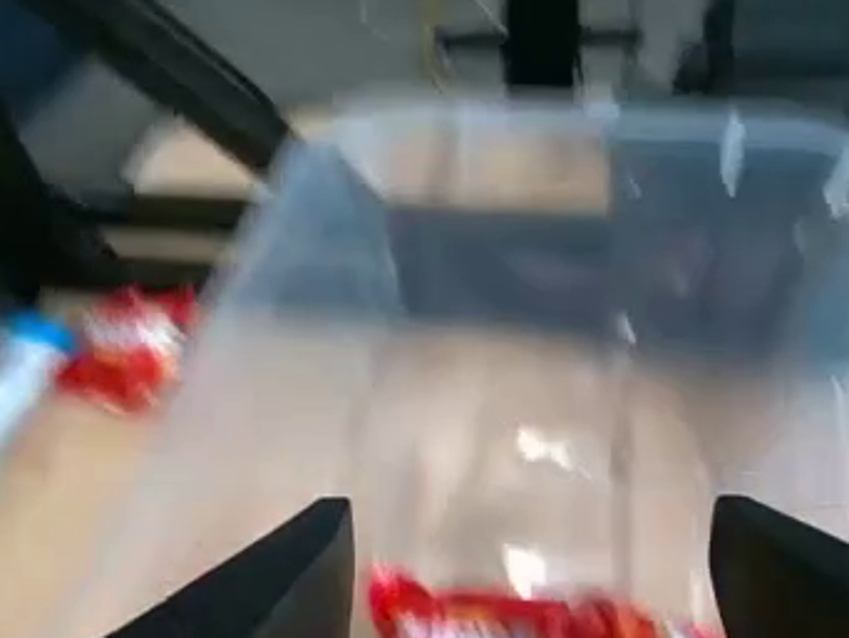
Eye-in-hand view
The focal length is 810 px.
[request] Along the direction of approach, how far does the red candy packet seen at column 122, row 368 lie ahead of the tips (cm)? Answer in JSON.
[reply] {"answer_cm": 27.6}
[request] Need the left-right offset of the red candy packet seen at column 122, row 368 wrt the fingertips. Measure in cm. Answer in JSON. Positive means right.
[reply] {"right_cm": -18.0}
